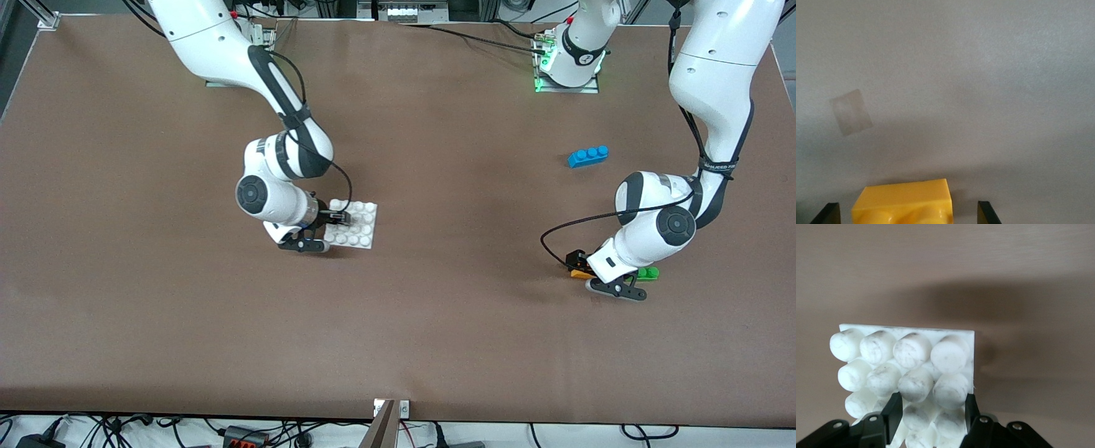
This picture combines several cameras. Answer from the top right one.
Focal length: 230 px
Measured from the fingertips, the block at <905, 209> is 2.2 cm away.
